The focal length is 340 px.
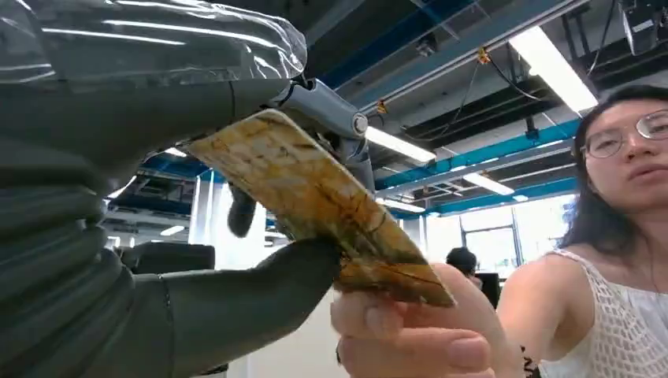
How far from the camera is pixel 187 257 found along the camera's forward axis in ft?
3.199

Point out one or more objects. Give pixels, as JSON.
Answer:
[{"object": "card", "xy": [315, 190]}]
